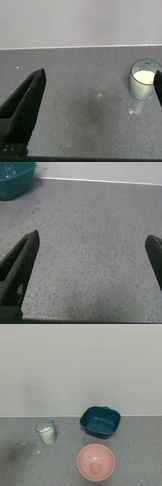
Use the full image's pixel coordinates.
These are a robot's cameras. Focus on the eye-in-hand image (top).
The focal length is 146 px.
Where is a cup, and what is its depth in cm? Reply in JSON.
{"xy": [143, 85], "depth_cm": 38.2}
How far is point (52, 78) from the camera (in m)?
0.557
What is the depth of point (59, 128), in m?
0.445
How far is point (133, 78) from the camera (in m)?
0.406
